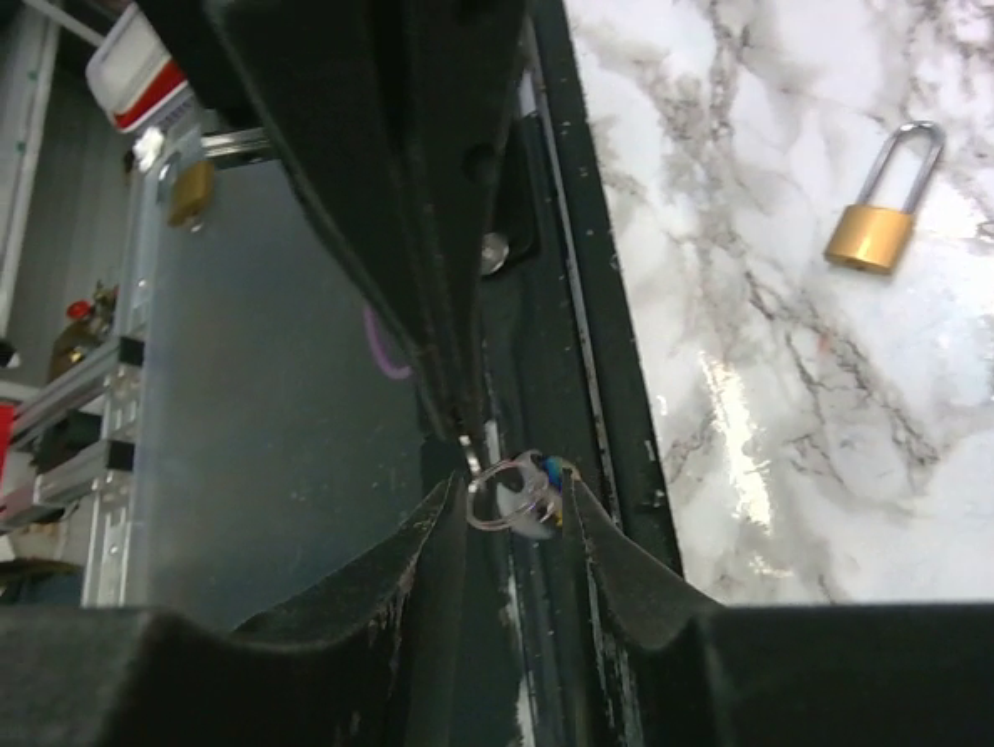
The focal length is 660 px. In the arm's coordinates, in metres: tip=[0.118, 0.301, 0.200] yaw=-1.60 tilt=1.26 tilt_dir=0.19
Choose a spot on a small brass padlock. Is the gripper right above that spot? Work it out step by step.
Small brass padlock: at (867, 242)
Going straight down, the gripper lands at: (752, 557)
Gap right in the picture: about 0.070 m
Gap up in the picture: about 0.130 m
Picture right, in the arm's axes = (cos(yaw), sin(yaw)) = (cos(-1.60), sin(-1.60)) = (-0.029, -1.000)
Picture up, in the arm's axes = (-sin(yaw), cos(yaw)) = (1.000, -0.029)
Move = gap right * picture right + gap up * picture up = 0.070 * (-0.029, -1.000) + 0.130 * (1.000, -0.029) = (0.128, -0.074) m
New position = tip + move = (0.118, 0.301) + (0.128, -0.074) = (0.246, 0.227) m
Distance to move = sqrt(0.128^2 + (-0.074)^2) = 0.148 m
Lined up (within 0.02 m)? 0.148 >= 0.02, so no
